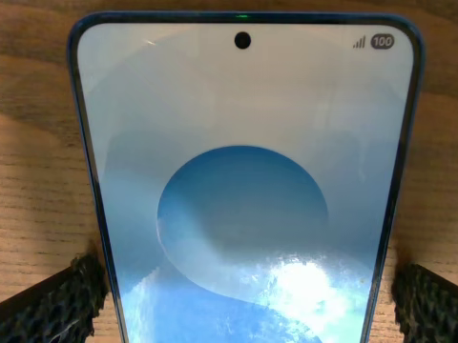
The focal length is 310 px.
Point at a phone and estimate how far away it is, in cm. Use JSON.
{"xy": [245, 108], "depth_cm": 6.8}
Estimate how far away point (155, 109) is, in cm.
6.8
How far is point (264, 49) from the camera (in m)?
0.063
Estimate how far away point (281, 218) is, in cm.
7.8
